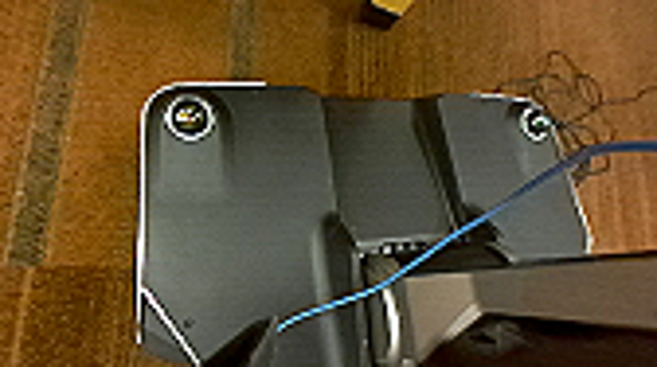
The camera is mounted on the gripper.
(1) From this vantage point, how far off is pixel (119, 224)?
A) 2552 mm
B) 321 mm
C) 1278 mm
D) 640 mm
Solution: D
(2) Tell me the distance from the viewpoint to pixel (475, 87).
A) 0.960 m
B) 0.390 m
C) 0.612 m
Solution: A
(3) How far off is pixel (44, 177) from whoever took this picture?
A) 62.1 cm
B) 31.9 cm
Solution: A
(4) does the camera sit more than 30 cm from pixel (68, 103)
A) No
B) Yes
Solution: B
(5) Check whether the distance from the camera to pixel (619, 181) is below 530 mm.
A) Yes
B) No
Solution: B
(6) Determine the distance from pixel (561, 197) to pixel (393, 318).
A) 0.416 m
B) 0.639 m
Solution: A
